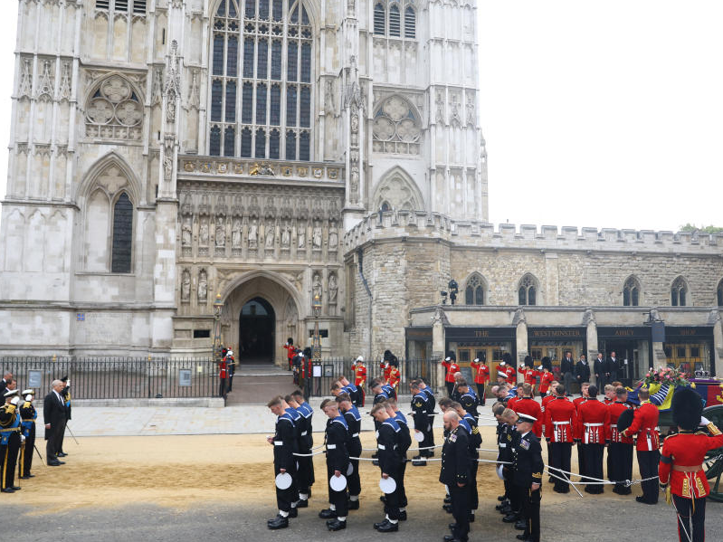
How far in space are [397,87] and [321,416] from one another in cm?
2129

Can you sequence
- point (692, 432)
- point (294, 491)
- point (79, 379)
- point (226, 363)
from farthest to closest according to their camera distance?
point (79, 379) → point (226, 363) → point (294, 491) → point (692, 432)

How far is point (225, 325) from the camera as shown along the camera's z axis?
98.0ft

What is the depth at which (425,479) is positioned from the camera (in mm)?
9920

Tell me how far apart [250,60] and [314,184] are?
8309 millimetres

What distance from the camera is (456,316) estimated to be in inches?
831

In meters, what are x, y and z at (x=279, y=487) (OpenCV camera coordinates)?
(-1.02, 2.67, 7.55)

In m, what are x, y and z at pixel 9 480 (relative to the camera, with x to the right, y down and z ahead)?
(-5.21, 3.11, 9.03)

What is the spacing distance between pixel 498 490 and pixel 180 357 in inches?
801

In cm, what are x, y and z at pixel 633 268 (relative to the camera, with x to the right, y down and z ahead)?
(1170, -12, 2636)

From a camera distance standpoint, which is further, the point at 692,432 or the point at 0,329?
the point at 0,329

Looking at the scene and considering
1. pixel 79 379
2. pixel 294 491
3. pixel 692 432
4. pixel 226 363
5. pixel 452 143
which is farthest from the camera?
pixel 452 143

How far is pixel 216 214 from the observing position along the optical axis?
2848 centimetres

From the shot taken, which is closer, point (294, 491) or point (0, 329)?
point (294, 491)

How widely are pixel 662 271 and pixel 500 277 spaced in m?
7.28

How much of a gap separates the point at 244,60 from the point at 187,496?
27.4 m

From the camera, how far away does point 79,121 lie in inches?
1151

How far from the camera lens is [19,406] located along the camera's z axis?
974 centimetres

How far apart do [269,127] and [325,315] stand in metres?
10.3

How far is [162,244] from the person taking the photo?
89.8ft

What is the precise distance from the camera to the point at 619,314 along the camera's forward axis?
22457 millimetres

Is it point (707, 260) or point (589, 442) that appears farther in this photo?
point (707, 260)

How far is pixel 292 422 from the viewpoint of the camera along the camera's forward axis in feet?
26.4
